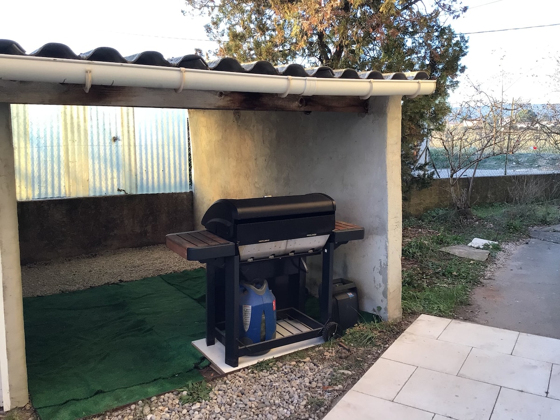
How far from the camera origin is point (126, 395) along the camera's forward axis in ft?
10.5

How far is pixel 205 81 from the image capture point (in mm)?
2861

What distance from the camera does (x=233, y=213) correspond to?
332cm

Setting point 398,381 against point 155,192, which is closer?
point 398,381

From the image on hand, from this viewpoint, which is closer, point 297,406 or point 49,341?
point 297,406

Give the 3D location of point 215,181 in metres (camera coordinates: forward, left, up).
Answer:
(7.16, 1.04, 0.46)

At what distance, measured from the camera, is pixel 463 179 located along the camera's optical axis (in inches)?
396

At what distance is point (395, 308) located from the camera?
4.45m

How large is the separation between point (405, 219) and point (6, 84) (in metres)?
7.70

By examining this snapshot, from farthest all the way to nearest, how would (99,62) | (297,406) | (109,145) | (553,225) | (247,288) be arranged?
1. (553,225)
2. (109,145)
3. (247,288)
4. (297,406)
5. (99,62)

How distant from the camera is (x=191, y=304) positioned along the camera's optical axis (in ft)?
16.9

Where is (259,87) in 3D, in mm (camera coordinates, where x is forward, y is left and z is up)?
(3105, 142, 858)

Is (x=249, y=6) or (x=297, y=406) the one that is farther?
(x=249, y=6)

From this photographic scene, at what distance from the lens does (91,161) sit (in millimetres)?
7277

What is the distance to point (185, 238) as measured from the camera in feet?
11.8

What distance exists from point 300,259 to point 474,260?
3.63 metres

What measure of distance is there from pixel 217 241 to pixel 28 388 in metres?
1.75

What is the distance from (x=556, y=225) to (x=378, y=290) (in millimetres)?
6287

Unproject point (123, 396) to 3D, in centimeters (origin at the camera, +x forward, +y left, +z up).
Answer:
(320, 113, -135)

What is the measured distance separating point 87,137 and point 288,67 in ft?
16.6

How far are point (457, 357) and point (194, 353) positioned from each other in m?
2.25

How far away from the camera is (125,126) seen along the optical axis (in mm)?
7516

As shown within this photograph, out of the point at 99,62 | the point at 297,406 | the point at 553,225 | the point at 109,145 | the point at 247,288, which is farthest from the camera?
the point at 553,225
